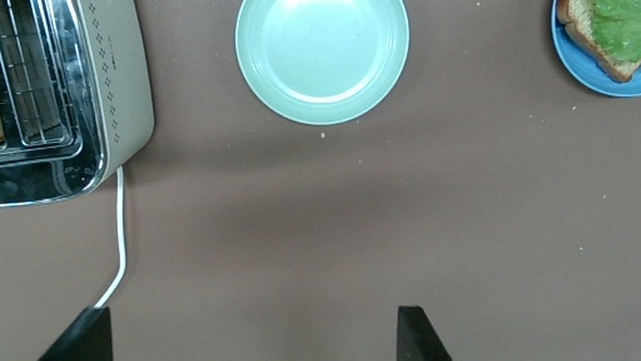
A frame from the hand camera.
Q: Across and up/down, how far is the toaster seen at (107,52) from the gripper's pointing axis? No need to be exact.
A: Left 16 centimetres and up 11 centimetres
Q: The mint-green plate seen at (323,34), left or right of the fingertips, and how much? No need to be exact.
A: Right 5 centimetres
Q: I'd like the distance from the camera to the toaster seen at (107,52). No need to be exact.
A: Around 45 centimetres
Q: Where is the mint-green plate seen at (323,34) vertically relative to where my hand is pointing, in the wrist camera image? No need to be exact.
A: Up 14 centimetres
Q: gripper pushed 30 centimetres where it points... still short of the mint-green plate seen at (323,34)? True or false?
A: True
